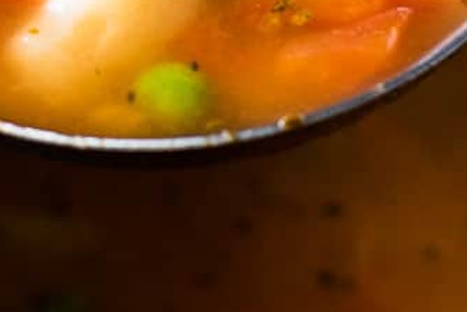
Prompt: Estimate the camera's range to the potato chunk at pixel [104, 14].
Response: The camera is 27.7 centimetres from the potato chunk at pixel [104, 14].

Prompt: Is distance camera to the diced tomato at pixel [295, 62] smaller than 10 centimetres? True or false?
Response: False.

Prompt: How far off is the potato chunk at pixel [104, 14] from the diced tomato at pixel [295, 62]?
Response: Somewhere around 2.2 centimetres.

